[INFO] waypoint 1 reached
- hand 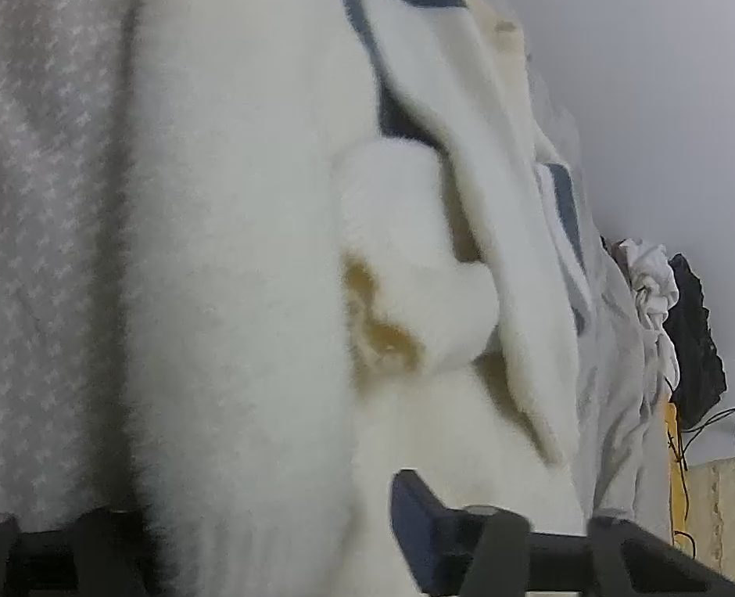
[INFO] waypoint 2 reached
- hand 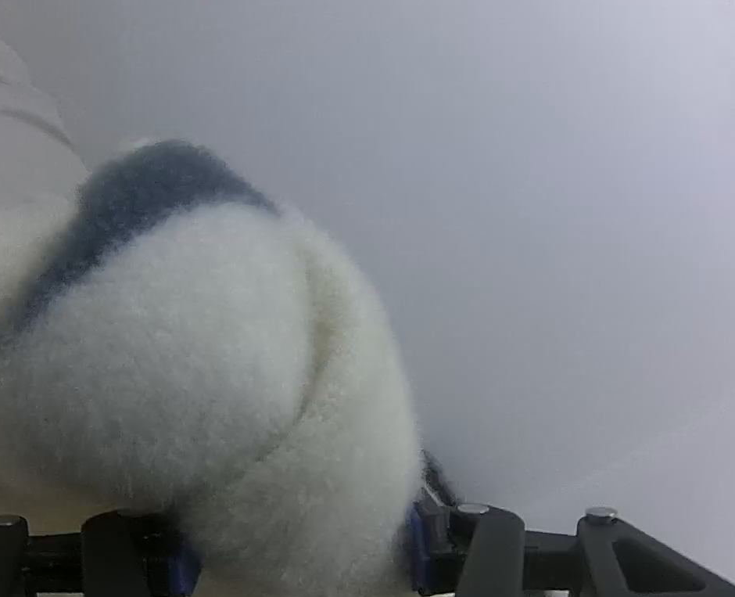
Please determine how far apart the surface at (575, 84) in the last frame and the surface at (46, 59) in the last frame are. 1162 mm
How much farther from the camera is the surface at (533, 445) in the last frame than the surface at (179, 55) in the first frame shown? 1280 mm
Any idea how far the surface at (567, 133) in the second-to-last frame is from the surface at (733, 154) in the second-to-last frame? 689 mm
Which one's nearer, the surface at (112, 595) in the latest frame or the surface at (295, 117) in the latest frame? the surface at (112, 595) in the latest frame
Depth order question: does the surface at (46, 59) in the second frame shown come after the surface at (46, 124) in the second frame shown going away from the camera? yes
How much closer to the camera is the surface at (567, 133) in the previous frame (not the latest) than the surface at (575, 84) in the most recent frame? 390 mm
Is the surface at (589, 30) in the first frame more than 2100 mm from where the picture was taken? no
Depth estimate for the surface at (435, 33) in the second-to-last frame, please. 364 mm
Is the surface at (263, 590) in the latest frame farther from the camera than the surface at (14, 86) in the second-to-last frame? no
